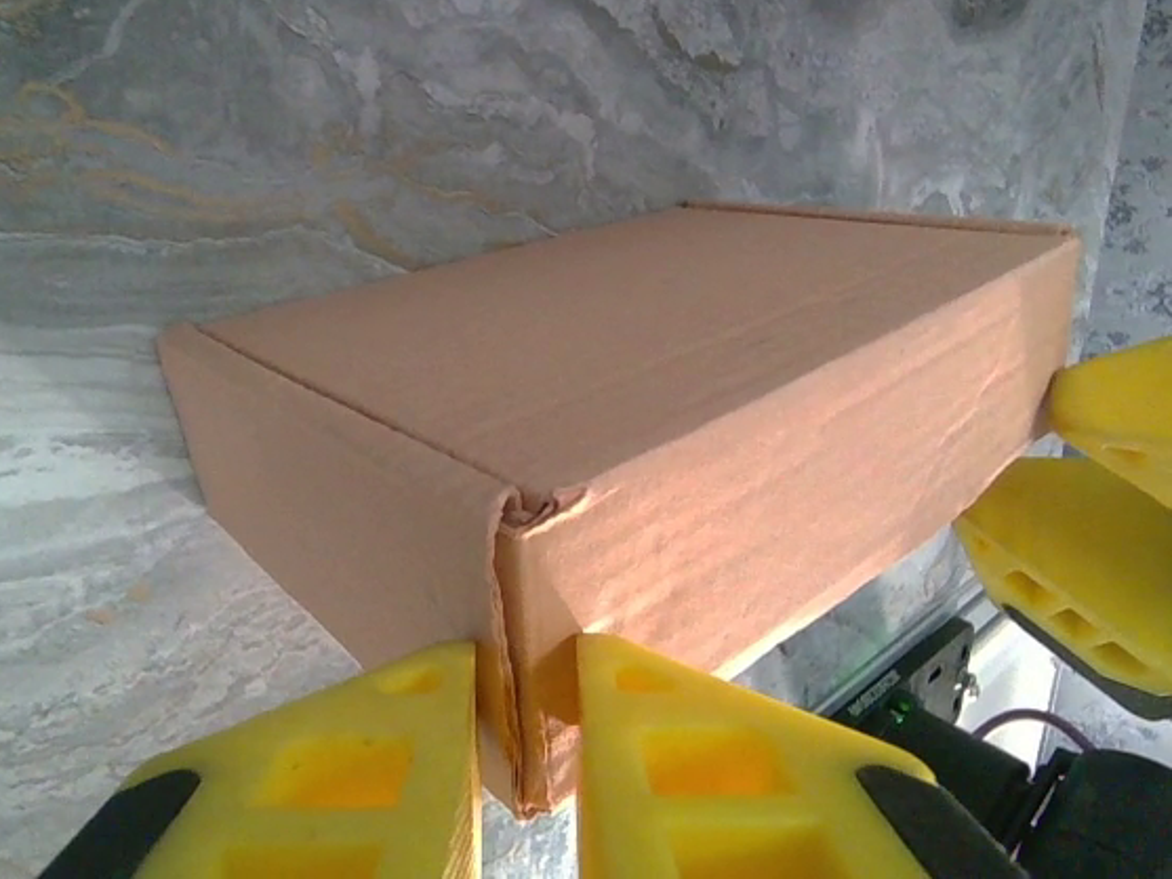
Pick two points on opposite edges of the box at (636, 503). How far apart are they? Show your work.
Actual size ≈ 14.6 cm
Opposite edges: (285, 586), (1039, 409)
Size in the image = √((1039 − 285)² + (586 − 409)²) = 774 px
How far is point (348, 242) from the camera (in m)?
0.174
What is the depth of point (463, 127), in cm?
18.6
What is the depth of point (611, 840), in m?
0.055
